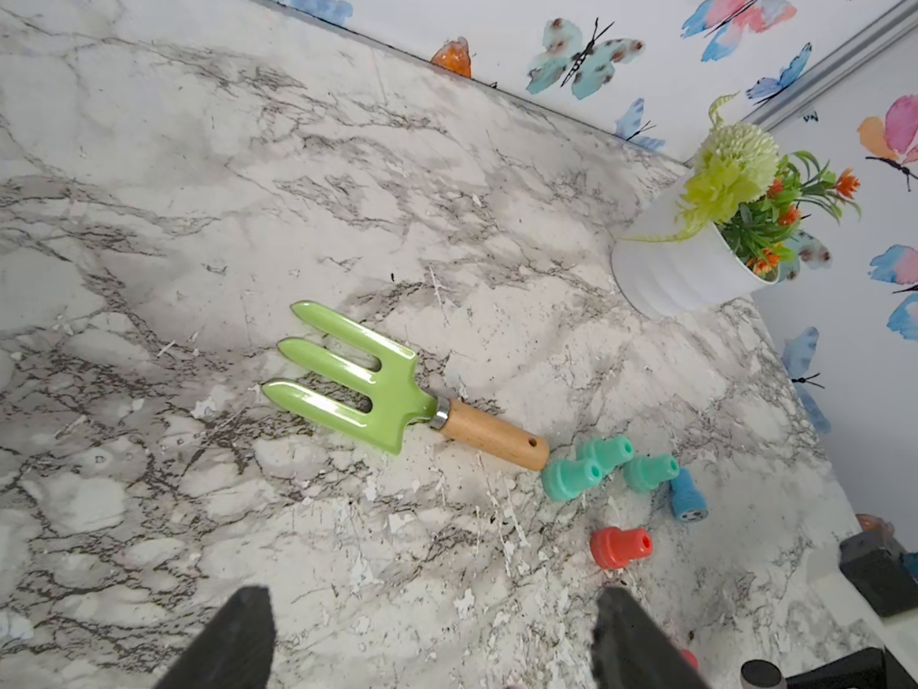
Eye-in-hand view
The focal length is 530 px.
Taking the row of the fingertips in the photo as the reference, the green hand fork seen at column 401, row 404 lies above it.
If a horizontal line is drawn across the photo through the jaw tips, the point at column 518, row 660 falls below it.
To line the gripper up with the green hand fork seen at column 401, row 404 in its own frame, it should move 16 millimeters to the left and 114 millimeters down.
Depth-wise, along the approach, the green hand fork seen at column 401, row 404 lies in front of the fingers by 209 millimeters.
